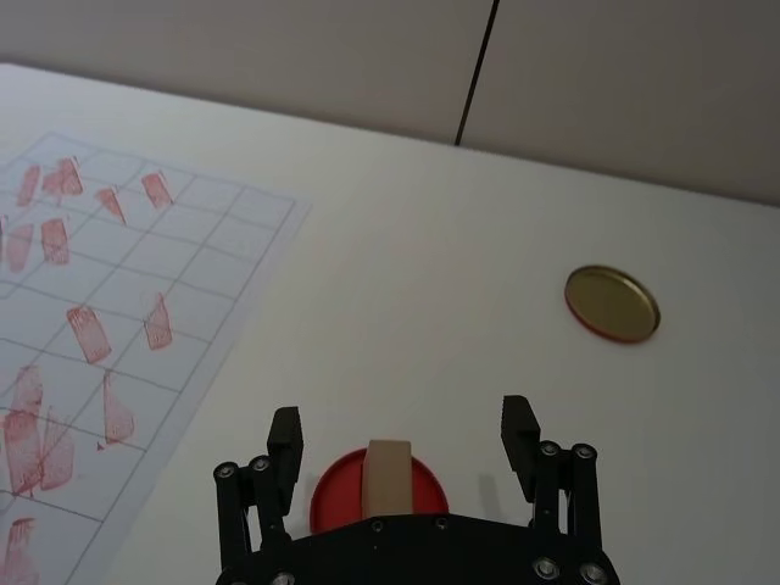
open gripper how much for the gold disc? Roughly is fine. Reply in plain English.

The span of the gold disc from edge to edge is 6 cm.

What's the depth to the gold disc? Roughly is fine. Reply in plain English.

The distance between the camera and the gold disc comes out to 33 cm.

